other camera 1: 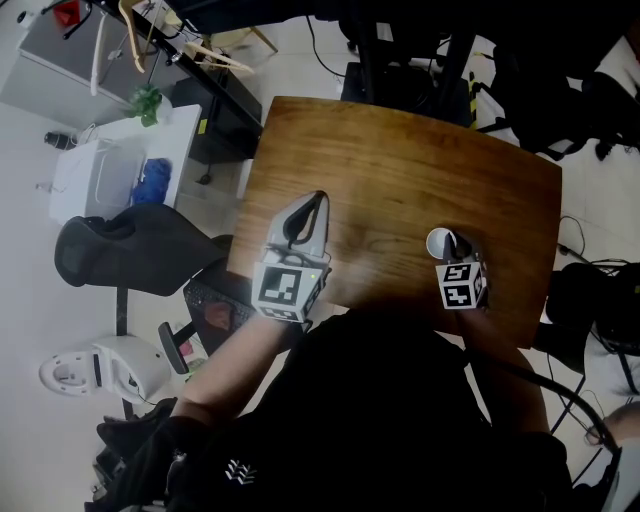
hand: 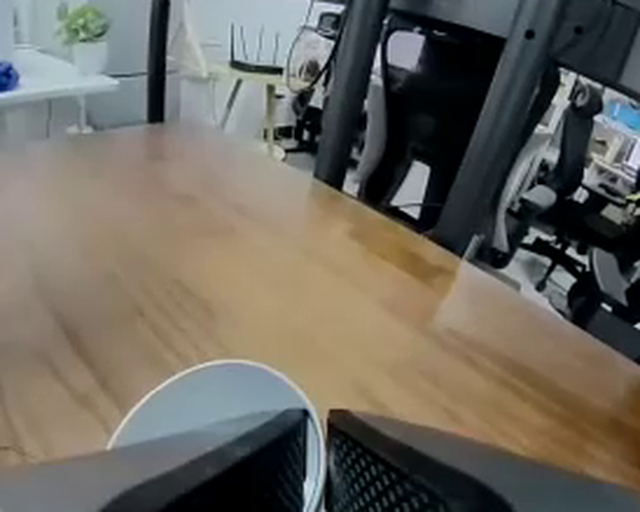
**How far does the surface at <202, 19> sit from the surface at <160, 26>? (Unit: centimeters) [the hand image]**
~104.3 cm

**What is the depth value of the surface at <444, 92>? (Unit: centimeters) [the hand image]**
~88.6 cm

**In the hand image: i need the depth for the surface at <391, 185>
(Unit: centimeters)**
~107.7 cm

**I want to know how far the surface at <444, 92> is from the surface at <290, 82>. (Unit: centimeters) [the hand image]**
~97.1 cm

